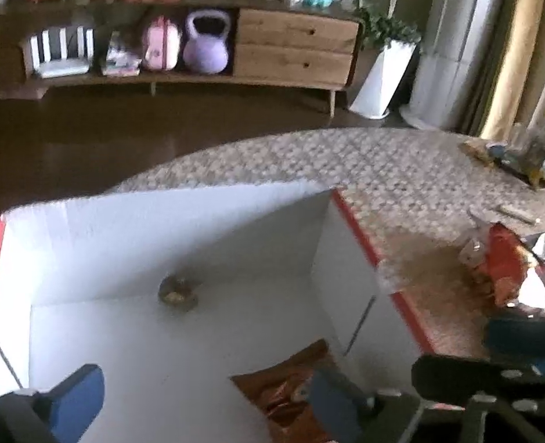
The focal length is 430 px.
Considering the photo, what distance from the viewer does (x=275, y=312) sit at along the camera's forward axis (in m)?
0.39

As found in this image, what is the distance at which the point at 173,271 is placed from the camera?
371 mm

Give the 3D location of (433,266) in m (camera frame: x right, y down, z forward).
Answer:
(0.190, 0.048, 0.481)

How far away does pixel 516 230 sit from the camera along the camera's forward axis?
1.924 feet

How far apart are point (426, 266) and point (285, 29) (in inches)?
54.31

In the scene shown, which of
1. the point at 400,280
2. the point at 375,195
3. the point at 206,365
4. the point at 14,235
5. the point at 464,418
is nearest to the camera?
the point at 464,418

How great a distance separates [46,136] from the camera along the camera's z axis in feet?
4.81

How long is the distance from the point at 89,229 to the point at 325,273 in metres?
0.21

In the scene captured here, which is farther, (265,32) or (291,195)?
(265,32)

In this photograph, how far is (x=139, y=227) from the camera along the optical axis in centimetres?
33.4

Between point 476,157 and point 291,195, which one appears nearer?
point 291,195

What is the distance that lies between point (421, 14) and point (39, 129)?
69.10 inches

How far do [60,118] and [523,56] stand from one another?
199.8 centimetres

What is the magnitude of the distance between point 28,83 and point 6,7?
358 millimetres

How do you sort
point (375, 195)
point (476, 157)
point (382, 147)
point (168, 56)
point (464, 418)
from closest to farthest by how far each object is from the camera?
point (464, 418)
point (375, 195)
point (382, 147)
point (476, 157)
point (168, 56)

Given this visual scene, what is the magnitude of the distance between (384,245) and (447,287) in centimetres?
8.8

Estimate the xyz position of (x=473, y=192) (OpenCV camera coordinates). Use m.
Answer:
(0.322, -0.053, 0.638)

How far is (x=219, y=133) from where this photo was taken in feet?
5.34

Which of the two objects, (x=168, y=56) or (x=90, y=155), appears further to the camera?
(x=168, y=56)

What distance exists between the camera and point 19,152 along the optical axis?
136.9cm

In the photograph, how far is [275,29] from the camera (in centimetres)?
158.4

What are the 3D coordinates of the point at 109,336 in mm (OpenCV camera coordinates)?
(-135, 95, 335)

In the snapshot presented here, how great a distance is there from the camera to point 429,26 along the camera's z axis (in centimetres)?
178.8
